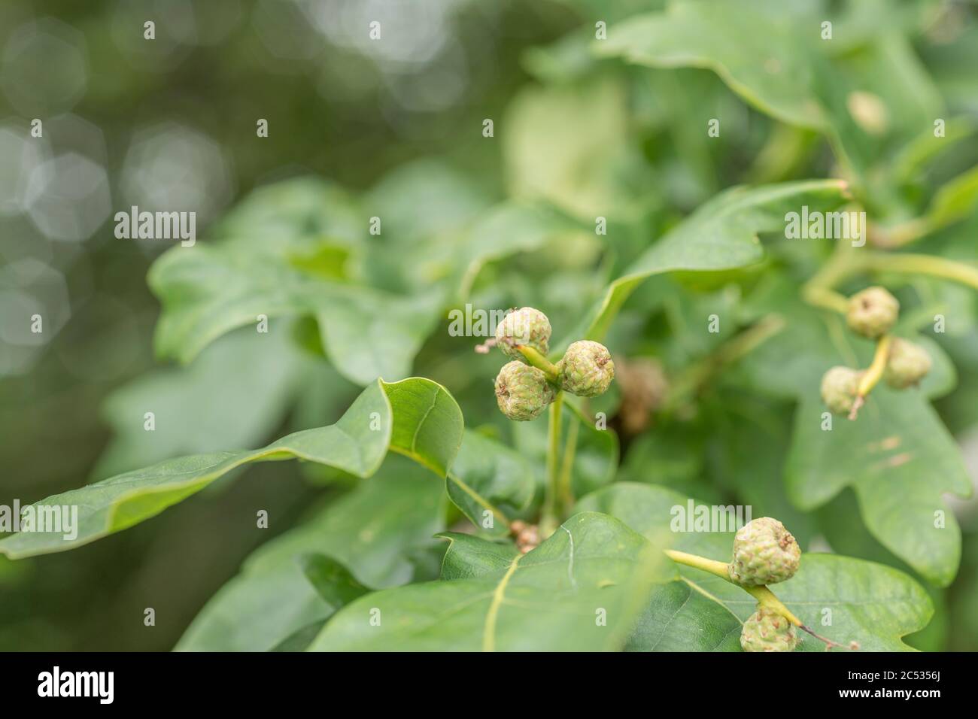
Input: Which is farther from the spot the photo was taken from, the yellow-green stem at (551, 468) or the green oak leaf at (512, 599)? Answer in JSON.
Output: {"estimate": "yellow-green stem"}
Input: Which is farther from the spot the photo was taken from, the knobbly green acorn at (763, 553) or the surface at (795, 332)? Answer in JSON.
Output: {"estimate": "surface at (795, 332)"}
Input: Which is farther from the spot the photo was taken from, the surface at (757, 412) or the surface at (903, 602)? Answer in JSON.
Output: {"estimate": "surface at (757, 412)"}
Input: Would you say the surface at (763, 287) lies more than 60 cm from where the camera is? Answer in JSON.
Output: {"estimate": false}
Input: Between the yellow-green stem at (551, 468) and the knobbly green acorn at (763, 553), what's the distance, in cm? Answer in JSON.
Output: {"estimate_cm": 4.5}
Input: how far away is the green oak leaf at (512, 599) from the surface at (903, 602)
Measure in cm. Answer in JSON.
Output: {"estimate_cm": 6.0}
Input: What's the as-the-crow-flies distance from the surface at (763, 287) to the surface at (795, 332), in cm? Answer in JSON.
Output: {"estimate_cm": 1.0}
